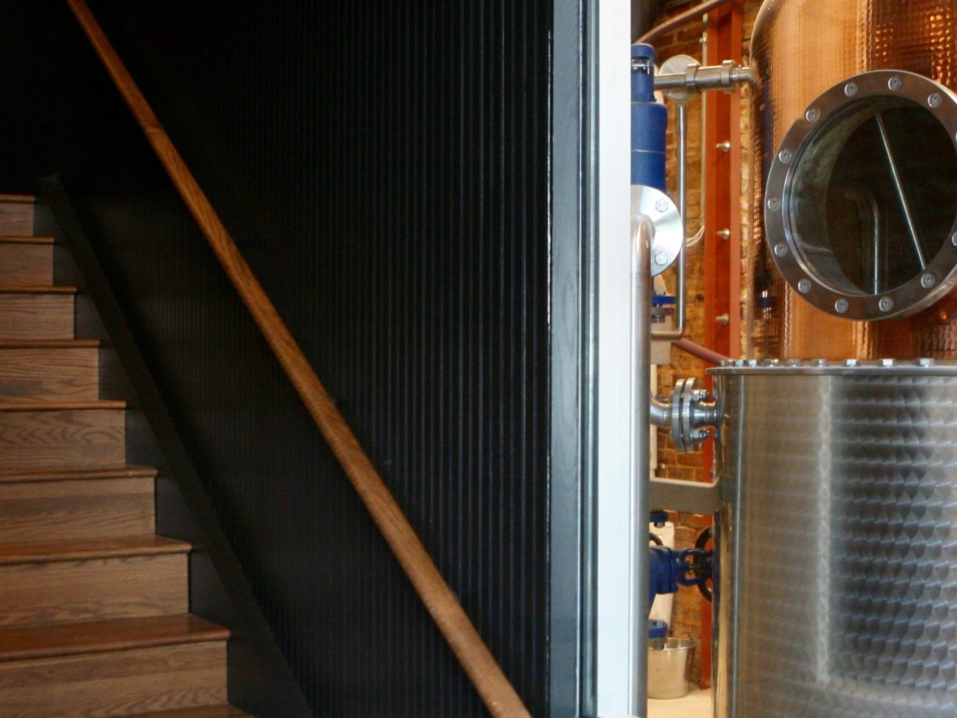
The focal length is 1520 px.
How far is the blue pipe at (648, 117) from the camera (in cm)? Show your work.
Edge pixels: (648, 45), (649, 187)
True size ≈ 26.0 cm
Size in the image = √((649 − 648)² + (187 − 45)²) = 142 px
Depth = focal length × true size ÷ size in the image = 1520 × 26.0 ÷ 142 = 278.3 cm
